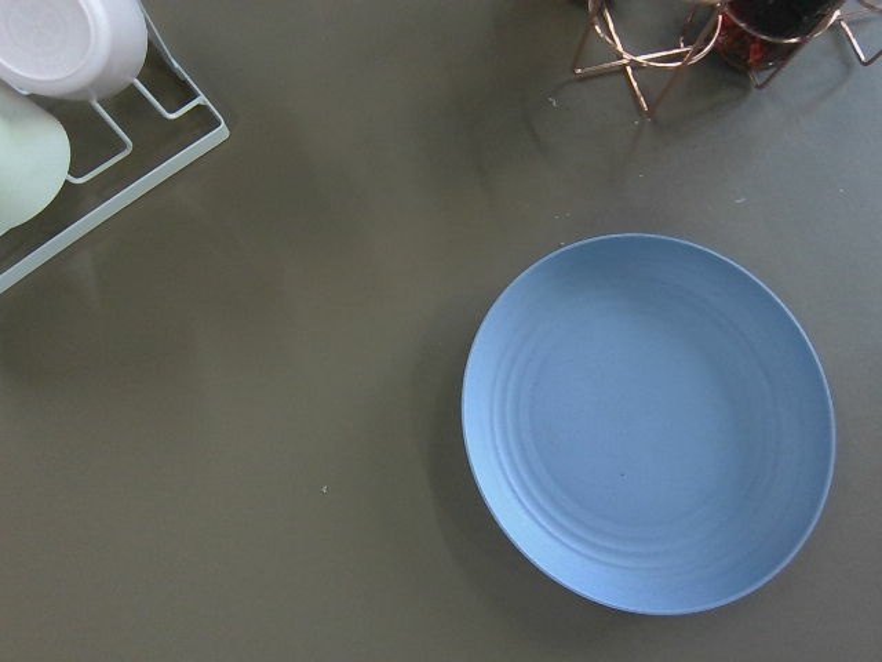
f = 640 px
Is the blue plate more than 60 cm wide, edge to edge? Write 1 for yes and 0 for no. Answer: 0
How far off is the blue plate from whoever took this picture? Use cm. Digits only. Answer: 40.7
